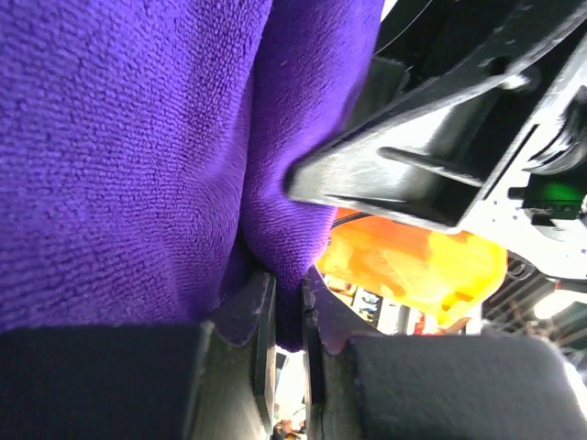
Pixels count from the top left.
### Compare the depth of point <292, 136> and the cloth near <138, 137>. Which is farther?
point <292, 136>

### What's the camera depth reading for point <557, 106>, in cm?
~13.8 cm

### Now find how far the cloth near <138, 137> is from point <168, 246>. Give it in cm.
~2.9 cm

### What's the depth to point <296, 252>, in cm?
~12.3 cm

